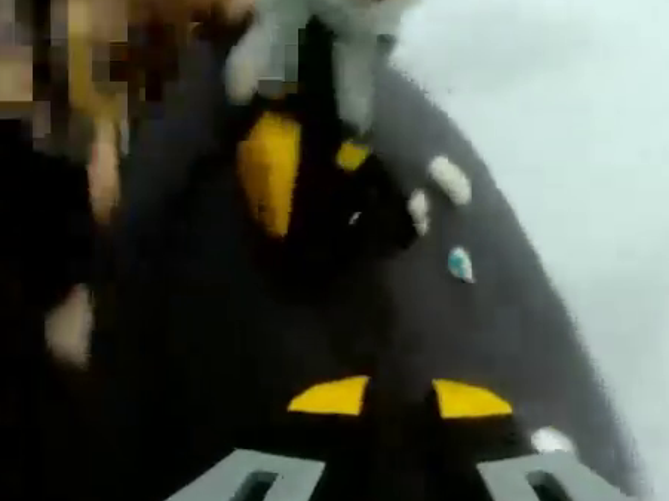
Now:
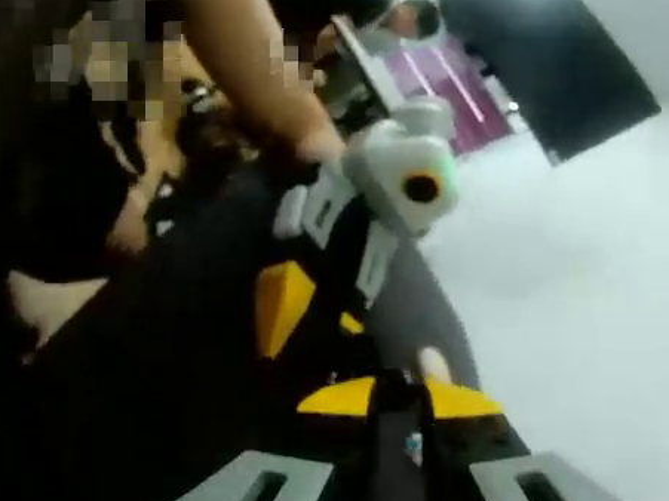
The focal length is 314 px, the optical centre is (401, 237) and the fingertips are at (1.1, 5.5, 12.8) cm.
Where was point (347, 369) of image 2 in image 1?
[368, 212]
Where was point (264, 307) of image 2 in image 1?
[254, 181]
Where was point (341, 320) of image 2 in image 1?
[340, 158]
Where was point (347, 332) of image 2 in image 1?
[350, 168]
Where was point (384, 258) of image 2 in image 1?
[360, 78]
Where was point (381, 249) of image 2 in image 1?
[353, 70]
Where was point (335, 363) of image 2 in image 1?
[355, 205]
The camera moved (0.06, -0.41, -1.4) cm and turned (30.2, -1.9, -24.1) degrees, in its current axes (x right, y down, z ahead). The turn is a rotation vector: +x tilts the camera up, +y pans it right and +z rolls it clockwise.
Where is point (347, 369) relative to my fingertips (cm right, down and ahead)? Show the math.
Match in image 1: (368, 212)
Lens distortion: too large to triangulate
Depth by eye: about 14.6 cm
Right of the camera: about -2.7 cm
Down from the camera: about 6.6 cm
Offset = (right, down, depth) - fingertips = (-2.7, 6.6, 14.6) - (1.1, 5.5, 12.8) = (-3.8, 1.1, 1.8) cm
Would the fingertips close on that exact spot? no
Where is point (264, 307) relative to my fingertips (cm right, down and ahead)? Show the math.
Match in image 1: (254, 181)
Lens distortion: too large to triangulate
Depth by eye: about 14.4 cm
Right of the camera: about -6.8 cm
Down from the camera: about 3.5 cm
Offset = (right, down, depth) - fingertips = (-6.8, 3.5, 14.4) - (1.1, 5.5, 12.8) = (-7.9, -2.0, 1.6) cm
Would the fingertips close on that exact spot? no
